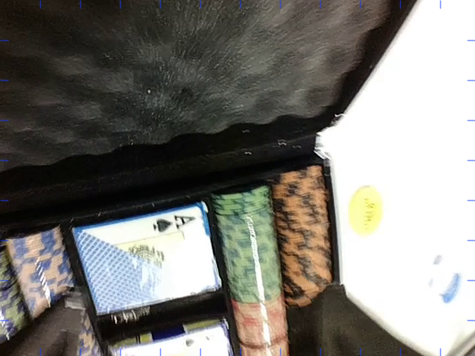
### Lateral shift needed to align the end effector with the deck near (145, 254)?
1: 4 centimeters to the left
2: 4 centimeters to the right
1

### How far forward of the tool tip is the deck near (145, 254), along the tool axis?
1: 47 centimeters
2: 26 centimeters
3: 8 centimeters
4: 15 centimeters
3

